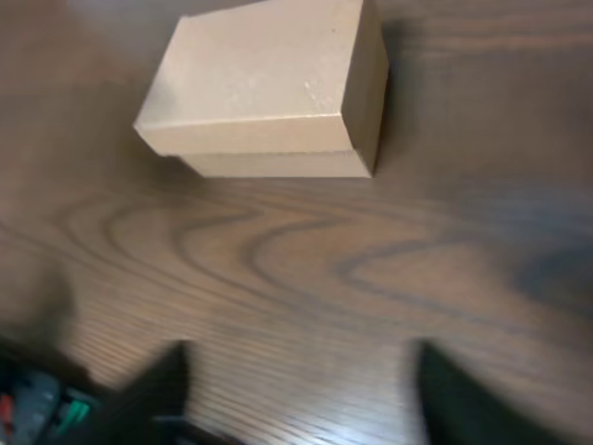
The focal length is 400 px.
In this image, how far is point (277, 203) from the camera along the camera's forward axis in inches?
15.70

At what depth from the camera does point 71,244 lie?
498mm

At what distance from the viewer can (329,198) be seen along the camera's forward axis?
37.8cm

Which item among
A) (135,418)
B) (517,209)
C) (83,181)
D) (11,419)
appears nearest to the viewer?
(135,418)

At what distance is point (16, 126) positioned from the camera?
25.75 inches

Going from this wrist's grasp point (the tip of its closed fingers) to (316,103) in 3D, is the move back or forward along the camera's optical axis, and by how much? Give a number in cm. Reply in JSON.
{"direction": "forward", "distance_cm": 19.3}

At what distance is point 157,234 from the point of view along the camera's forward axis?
44.7cm

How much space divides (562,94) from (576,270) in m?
0.149

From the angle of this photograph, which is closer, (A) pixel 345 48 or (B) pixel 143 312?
(A) pixel 345 48

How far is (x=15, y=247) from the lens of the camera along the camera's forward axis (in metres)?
0.539

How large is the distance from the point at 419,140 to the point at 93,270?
386 mm

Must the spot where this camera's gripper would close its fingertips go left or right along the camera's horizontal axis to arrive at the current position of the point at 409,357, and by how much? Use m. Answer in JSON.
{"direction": "right", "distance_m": 0.085}

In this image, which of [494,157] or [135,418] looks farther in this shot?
[494,157]

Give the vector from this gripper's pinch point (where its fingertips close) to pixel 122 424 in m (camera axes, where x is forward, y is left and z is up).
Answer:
(-0.029, 0.029, 0.001)

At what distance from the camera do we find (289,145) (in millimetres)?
323

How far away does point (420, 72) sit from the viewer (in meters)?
0.388

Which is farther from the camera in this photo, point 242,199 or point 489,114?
point 242,199

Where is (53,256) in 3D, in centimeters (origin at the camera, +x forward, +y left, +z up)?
(50.3, 30.4, -4.3)

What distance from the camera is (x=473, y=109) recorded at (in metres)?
0.353

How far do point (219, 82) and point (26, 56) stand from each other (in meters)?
0.611

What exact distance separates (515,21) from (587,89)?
9.8 cm

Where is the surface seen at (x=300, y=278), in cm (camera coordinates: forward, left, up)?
(36.0, -0.4, -5.0)

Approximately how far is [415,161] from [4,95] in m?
0.738

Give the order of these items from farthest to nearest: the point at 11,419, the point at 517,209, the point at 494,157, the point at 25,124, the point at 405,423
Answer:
1. the point at 25,124
2. the point at 11,419
3. the point at 494,157
4. the point at 517,209
5. the point at 405,423

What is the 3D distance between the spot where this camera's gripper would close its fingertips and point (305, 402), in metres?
0.250

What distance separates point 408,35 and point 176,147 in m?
0.262

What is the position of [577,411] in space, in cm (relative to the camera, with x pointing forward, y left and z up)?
(25.1, -17.9, -12.0)
